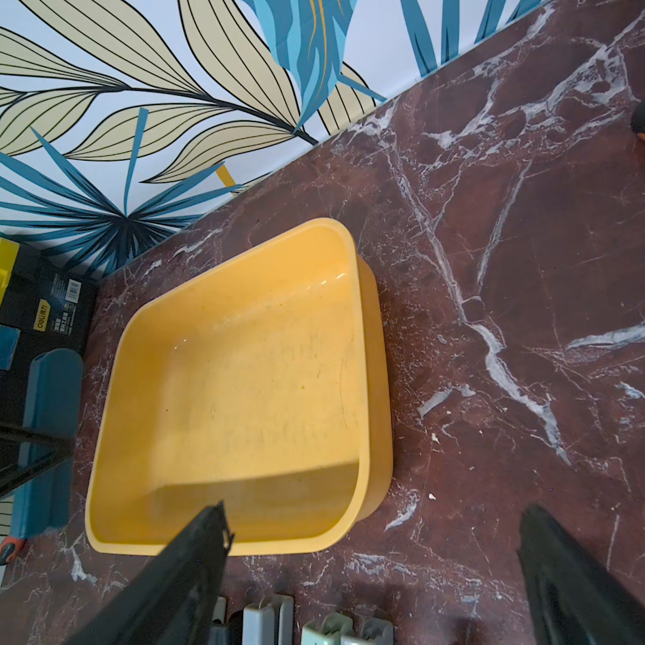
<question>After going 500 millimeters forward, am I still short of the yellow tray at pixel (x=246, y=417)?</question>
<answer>no</answer>
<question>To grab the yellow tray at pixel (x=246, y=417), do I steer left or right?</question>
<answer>left</answer>
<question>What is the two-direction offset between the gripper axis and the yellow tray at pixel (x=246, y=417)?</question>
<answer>left: 136 millimeters; down: 180 millimeters</answer>
